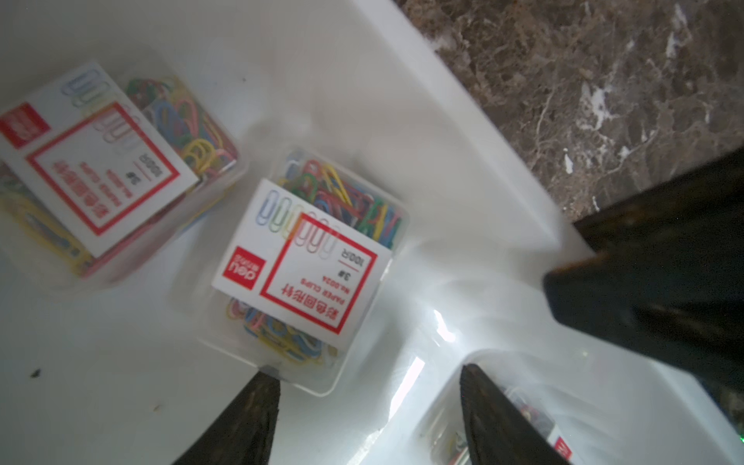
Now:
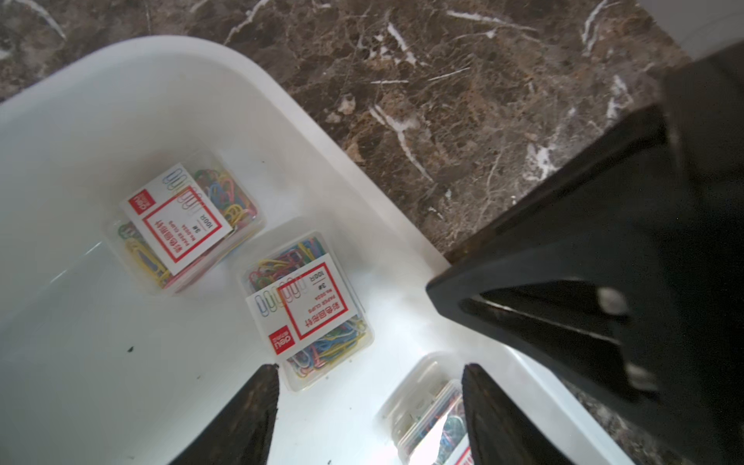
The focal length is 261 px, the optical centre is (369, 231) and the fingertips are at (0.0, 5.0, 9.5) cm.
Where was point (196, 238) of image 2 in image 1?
[134, 194]
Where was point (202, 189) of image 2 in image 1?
[139, 110]
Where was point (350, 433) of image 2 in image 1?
[378, 461]
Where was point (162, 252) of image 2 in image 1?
[71, 217]
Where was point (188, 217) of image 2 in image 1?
[118, 158]
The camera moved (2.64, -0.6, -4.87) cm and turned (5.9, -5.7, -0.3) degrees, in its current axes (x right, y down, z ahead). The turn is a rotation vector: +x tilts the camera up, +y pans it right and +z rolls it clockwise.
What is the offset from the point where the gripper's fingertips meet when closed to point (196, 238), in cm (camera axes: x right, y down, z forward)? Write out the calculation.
Match in image 1: (134, 194)
Lens distortion: small
Without the rotation = (134, 194) rotated by (-5.9, 5.7, 0.3) degrees = (179, 222)
Parallax in x = 179 - 196 = -17 px
Pixels from centre = 179 - 369 = -190 px
Depth = (focal length * move right - pixels from centre * move ahead) / parallax = (261 * 2.64 - (-190) * (-4.87)) / (-17) = (689.04 - 925.3) / (-17) = -236.26 / (-17) = 13.9 cm
Right of the camera = (x - centre x) * depth / focal length = (196 - 369) * 13.9 / 261 = -9.2 cm
Down from the camera = (y - centre y) * depth / focal length = (238 - 231) * 13.9 / 261 = 0.4 cm
From the fingertips = (right, down, depth) - fingertips = (-9.2, 0.4, 13.9) - (0.0, 5.0, 9.5) = (-9.2, -4.6, 4.4) cm
Between the fingers? no
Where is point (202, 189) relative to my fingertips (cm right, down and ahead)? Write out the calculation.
Match in image 1: (139, 110)
Lens distortion: small
Without the rotation = (139, 110) rotated by (-5.9, 5.7, 0.3) degrees = (190, 148)
Parallax in y = 148 - 189 = -41 px
Pixels from centre = 148 - 231 = -83 px
Depth = (focal length * move down - pixels from centre * move ahead) / parallax = (261 * (-0.6) - (-83) * (-4.87)) / (-41) = (-156.6 - 404.21) / (-41) = -560.81 / (-41) = 13.7 cm
Right of the camera = (x - centre x) * depth / focal length = (202 - 369) * 13.7 / 261 = -8.8 cm
Down from the camera = (y - centre y) * depth / focal length = (189 - 231) * 13.7 / 261 = -2.2 cm
From the fingertips = (right, down, depth) - fingertips = (-8.8, -2.2, 13.7) - (0.0, 5.0, 9.5) = (-8.8, -7.2, 4.2) cm
Between the fingers? no
